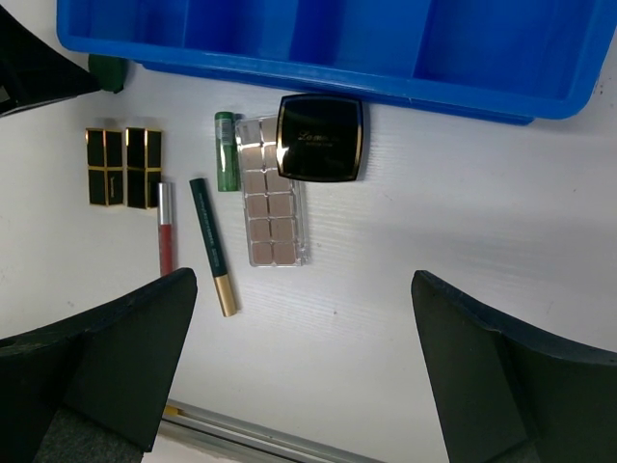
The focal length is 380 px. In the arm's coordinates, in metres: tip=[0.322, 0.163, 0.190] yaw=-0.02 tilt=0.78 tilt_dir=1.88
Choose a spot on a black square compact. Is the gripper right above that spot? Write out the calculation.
Black square compact: pixel (320, 138)
Spot straight below the gripper: (375, 223)
Gap right in the image ≈ -0.039 m
Gap up in the image ≈ 0.067 m
Image right, in the arm's axes = (cos(yaw), sin(yaw)) = (cos(-0.02), sin(-0.02)) = (1.000, -0.020)
Image up, in the arm's axes = (-sin(yaw), cos(yaw)) = (0.020, 1.000)
Move = gap right × image right + gap up × image up = -0.039 × (1.000, -0.020) + 0.067 × (0.020, 1.000) = (-0.038, 0.068) m
Target = tip + move = (0.322, 0.163) + (-0.038, 0.068) = (0.284, 0.231) m
Length of the move = √((-0.038)² + 0.068²) = 0.078 m
Lined up (within 0.02 m)? 0.078 ≥ 0.02, so no
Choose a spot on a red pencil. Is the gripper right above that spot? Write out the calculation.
Red pencil: pixel (166, 241)
Spot straight below the gripper: (375, 223)
Gap right in the image ≈ -0.199 m
Gap up in the image ≈ -0.024 m
Image right, in the arm's axes = (cos(yaw), sin(yaw)) = (cos(-0.02), sin(-0.02)) = (1.000, -0.020)
Image up, in the arm's axes = (-sin(yaw), cos(yaw)) = (0.020, 1.000)
Move = gap right × image right + gap up × image up = -0.199 × (1.000, -0.020) + (-0.024) × (0.020, 1.000) = (-0.199, -0.020) m
Target = tip + move = (0.322, 0.163) + (-0.199, -0.020) = (0.123, 0.143) m
Length of the move = √((-0.199)² + (-0.020)²) = 0.200 m
Lined up (within 0.02 m)? 0.200 ≥ 0.02, so no
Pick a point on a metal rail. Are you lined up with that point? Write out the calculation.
Metal rail: pixel (251, 433)
Spot straight below the gripper: (375, 223)
Gap right in the image ≈ -0.123 m
Gap up in the image ≈ -0.222 m
Image right, in the arm's axes = (cos(yaw), sin(yaw)) = (cos(-0.02), sin(-0.02)) = (1.000, -0.020)
Image up, in the arm's axes = (-sin(yaw), cos(yaw)) = (0.020, 1.000)
Move = gap right × image right + gap up × image up = -0.123 × (1.000, -0.020) + (-0.222) × (0.020, 1.000) = (-0.127, -0.220) m
Target = tip + move = (0.322, 0.163) + (-0.127, -0.220) = (0.195, -0.057) m
Length of the move = √((-0.127)² + (-0.220)²) = 0.254 m
Lined up (within 0.02 m)? 0.254 ≥ 0.02, so no
